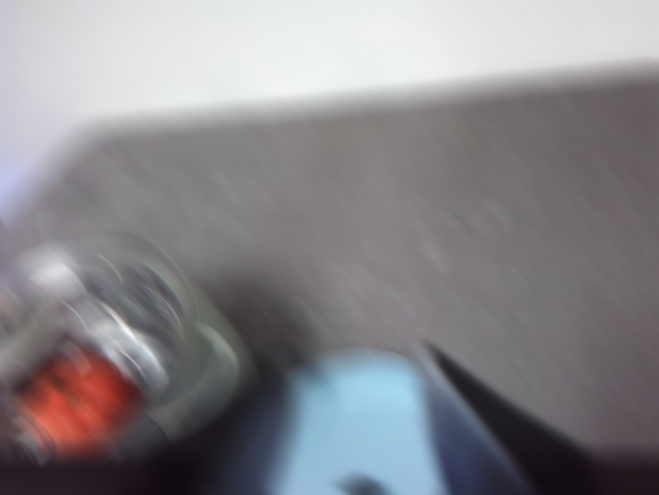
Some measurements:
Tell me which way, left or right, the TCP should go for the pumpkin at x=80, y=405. Left
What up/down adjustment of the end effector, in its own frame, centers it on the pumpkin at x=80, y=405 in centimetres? 16.2 cm down
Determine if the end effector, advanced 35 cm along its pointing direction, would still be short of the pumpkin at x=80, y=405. No
